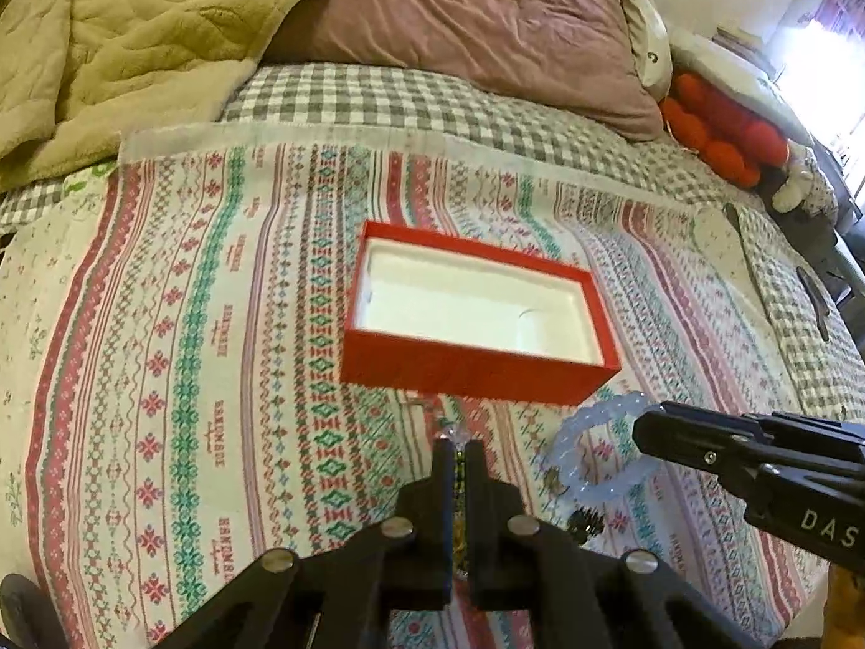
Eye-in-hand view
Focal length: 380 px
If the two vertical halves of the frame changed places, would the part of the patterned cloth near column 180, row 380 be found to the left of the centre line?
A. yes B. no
B.
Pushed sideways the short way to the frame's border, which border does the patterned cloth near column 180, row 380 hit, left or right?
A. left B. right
A.
